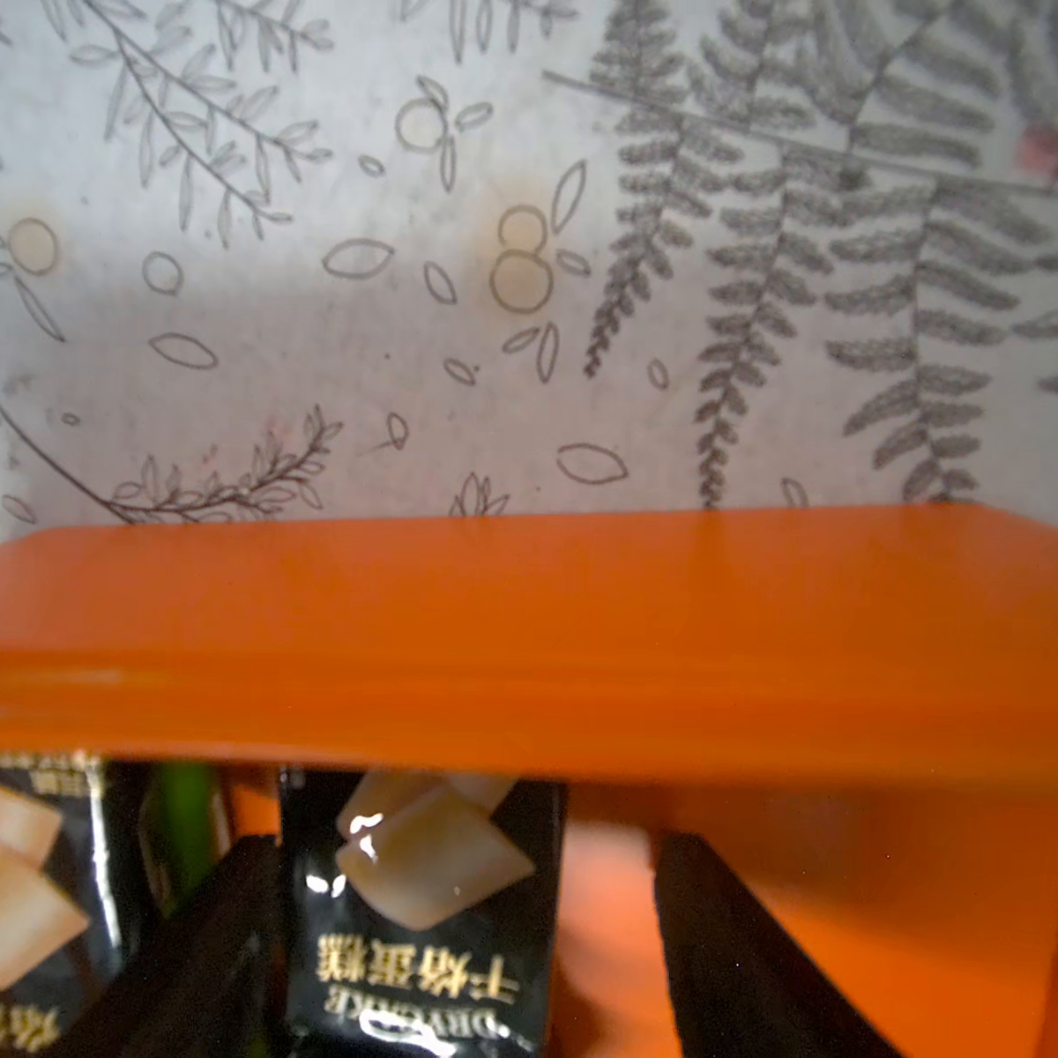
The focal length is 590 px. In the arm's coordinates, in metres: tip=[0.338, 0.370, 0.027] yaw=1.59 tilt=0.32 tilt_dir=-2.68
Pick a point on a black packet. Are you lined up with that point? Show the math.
Black packet: at (426, 924)
Spot straight below the gripper: (471, 867)
Offset right in the image ≈ -0.006 m
Offset up in the image ≈ -0.003 m
Image right, in the arm's axes = (cos(yaw), sin(yaw)) = (cos(1.59), sin(1.59)) = (-0.019, 1.000)
Image up, in the arm's axes = (-sin(yaw), cos(yaw)) = (-1.000, -0.019)
Move = offset right × image right + offset up × image up = -0.006 × (-0.019, 1.000) + (-0.003) × (-1.000, -0.019) = (0.003, -0.006) m
New position = tip + move = (0.338, 0.370) + (0.003, -0.006) = (0.341, 0.364) m
Distance to move = √(0.003² + (-0.006)²) = 0.007 m
Lined up (within 0.02 m)? 0.007 < 0.02, so yes
